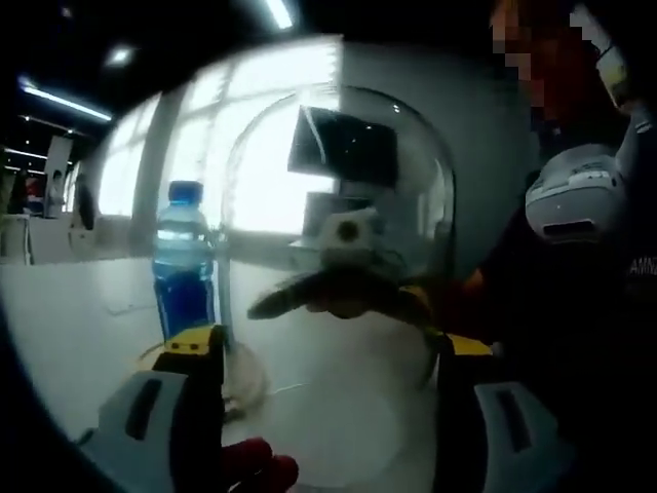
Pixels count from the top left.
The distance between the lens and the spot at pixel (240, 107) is one thousand five hundred seventy-six millimetres.
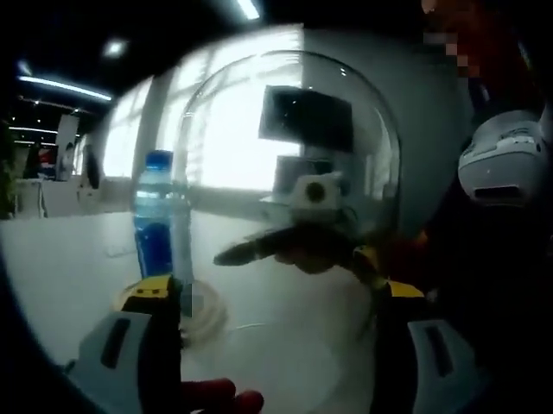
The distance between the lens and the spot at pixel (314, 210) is two hundred forty-five millimetres.
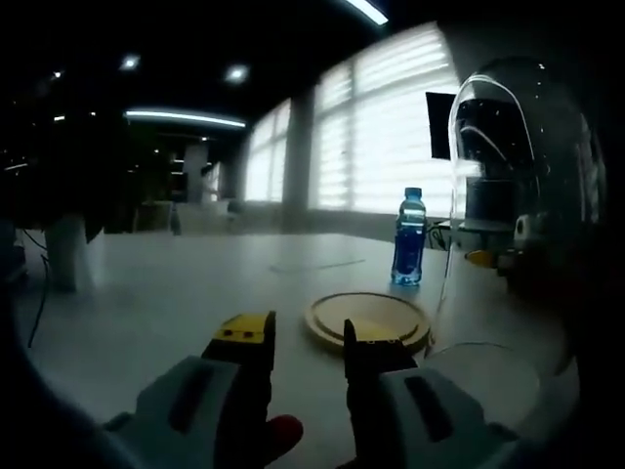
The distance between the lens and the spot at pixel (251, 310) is two hundred seventy-one millimetres.
